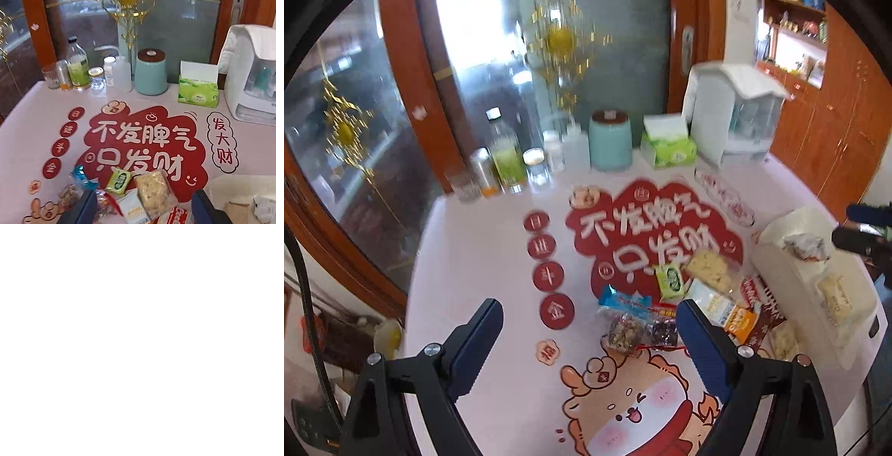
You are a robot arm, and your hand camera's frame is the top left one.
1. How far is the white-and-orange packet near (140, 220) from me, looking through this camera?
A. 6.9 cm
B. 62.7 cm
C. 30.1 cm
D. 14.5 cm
C
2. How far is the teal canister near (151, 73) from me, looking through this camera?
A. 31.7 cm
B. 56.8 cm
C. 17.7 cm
B
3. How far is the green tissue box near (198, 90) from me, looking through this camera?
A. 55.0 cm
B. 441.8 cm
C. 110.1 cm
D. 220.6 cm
A
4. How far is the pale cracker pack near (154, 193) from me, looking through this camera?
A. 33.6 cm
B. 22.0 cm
A
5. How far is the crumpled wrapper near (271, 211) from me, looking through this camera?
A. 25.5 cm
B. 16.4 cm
A
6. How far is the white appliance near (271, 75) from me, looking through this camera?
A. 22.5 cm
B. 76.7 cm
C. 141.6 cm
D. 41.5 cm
D
